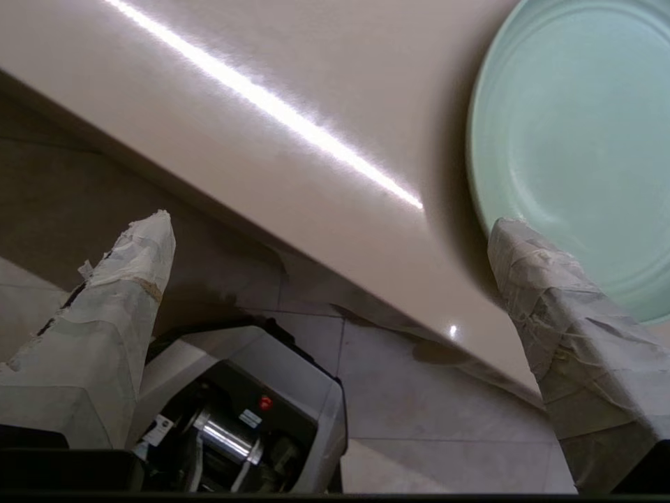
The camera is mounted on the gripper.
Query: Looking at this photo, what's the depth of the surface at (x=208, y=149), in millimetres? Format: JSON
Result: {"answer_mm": 210}
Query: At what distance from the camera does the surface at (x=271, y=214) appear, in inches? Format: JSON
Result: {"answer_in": 8.7}
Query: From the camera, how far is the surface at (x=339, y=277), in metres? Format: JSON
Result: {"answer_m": 0.236}
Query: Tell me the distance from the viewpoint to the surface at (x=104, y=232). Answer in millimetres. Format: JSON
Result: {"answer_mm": 970}
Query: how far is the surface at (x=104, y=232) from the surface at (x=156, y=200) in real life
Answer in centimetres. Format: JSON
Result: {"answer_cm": 13.6}
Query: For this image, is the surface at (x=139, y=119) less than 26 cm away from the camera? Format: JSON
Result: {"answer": true}
